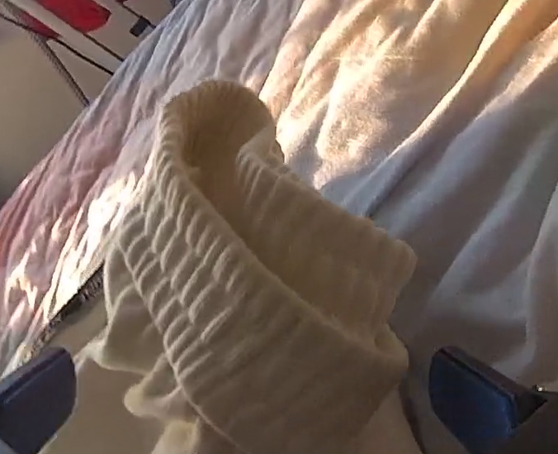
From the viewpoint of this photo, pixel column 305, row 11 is 450 mm away.
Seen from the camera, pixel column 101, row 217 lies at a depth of 551 mm.
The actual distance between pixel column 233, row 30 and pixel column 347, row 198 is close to 294 mm.
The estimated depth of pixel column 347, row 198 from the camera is 301 mm.
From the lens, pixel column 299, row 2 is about 478 mm away.
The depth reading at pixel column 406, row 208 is 267 mm.
